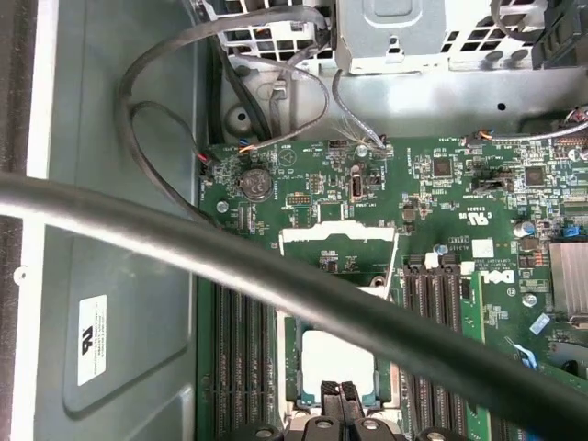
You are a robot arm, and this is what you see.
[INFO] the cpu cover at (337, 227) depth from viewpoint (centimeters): 18.3
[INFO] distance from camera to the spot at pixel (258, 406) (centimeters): 22.8
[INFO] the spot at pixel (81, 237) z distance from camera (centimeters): 12.8
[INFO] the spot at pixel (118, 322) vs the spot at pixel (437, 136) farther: spot at pixel (437, 136)
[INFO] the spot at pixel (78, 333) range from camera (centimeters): 12.6
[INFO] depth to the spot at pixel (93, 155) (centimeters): 13.7
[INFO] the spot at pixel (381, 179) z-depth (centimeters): 24.0
